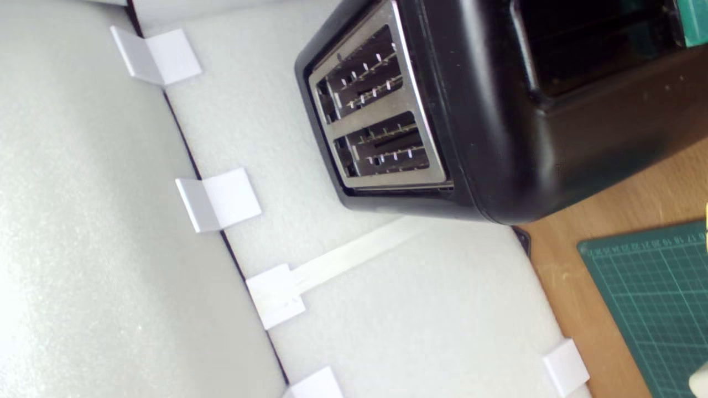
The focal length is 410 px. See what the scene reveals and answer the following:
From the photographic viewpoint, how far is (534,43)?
217mm

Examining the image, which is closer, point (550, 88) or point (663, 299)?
point (550, 88)

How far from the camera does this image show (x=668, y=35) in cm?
25.5

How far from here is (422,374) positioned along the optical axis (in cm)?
50.7

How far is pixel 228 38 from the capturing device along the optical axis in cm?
50.4

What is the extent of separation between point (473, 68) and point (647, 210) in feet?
1.055

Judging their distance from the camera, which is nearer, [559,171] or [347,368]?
[559,171]

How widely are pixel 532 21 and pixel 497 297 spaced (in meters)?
0.423

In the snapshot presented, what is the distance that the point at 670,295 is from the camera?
1.399 ft

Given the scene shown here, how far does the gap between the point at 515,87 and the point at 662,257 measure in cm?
33.2

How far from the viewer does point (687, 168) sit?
37.6 cm

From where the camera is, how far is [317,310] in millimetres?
480

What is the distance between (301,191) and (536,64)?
0.321 metres

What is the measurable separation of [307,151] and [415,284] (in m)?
0.218

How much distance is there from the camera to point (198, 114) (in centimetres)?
47.3

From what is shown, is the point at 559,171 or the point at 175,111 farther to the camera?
the point at 175,111

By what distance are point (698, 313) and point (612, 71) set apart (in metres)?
0.323

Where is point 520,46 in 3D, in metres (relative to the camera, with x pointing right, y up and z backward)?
(0.093, 0.084, -0.216)

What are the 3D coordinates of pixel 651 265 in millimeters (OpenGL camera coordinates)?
(327, -60, -436)

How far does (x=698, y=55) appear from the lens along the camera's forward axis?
26.7cm

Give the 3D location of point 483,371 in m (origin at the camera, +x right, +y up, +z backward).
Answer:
(0.183, -0.210, -0.535)
